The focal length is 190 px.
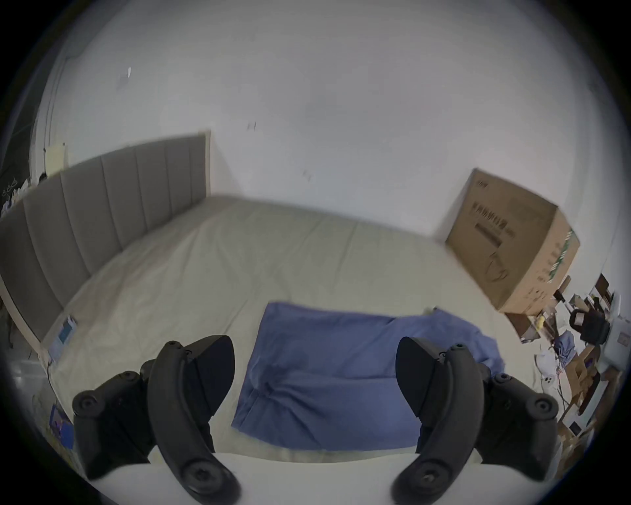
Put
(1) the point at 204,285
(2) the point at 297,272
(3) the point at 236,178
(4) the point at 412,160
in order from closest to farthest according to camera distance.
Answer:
(1) the point at 204,285
(2) the point at 297,272
(4) the point at 412,160
(3) the point at 236,178

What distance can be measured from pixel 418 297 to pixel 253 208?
805mm

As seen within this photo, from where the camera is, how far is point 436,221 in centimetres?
96.9

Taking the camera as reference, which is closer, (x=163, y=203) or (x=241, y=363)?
(x=241, y=363)

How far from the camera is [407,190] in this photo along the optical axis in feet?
2.962

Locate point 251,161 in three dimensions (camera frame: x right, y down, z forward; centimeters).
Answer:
(-35.2, -50.1, 90.4)

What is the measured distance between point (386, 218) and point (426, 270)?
435mm

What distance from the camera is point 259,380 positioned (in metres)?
0.268

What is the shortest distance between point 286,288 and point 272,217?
44.2 centimetres

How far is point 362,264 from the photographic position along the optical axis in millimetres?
618

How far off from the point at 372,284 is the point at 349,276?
77 mm

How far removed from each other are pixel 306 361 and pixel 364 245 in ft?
1.715

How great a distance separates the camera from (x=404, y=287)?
0.548 meters

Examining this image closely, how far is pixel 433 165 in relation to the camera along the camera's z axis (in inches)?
31.62

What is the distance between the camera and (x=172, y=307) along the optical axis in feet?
1.117

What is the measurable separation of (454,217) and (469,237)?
0.655 ft

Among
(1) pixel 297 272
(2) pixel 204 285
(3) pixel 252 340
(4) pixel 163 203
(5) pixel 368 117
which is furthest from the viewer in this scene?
(5) pixel 368 117

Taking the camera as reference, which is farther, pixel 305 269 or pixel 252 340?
pixel 305 269

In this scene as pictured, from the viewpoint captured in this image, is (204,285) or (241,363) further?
(204,285)

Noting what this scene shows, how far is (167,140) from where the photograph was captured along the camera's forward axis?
53.0cm

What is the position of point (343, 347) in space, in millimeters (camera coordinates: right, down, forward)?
(58, 196, 355)

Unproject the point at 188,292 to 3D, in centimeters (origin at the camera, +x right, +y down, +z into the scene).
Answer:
(-31.6, 9.6, 39.0)

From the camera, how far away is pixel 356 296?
0.488 meters
